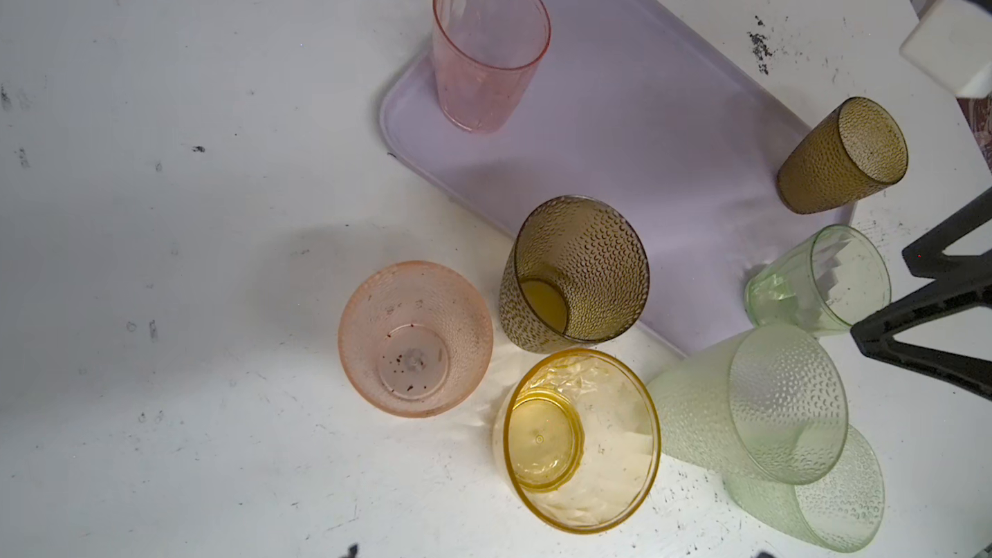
### The taller frosted tumbler located at (497, 11) is the goal: which vertical direction on screen gets the pale lilac tray located at (645, 126) there?
1) up
2) down
1

### Take the dimpled translucent brown tumbler located at (848, 157) as the reference point: in the frame, is the taller frosted tumbler located at (497, 11) up or down from it?
1) down
2) up
2

### Find the dimpled translucent brown tumbler located at (848, 157) in the image. Is the pale lilac tray located at (645, 126) to the right or left of it?
1) right
2) left
2

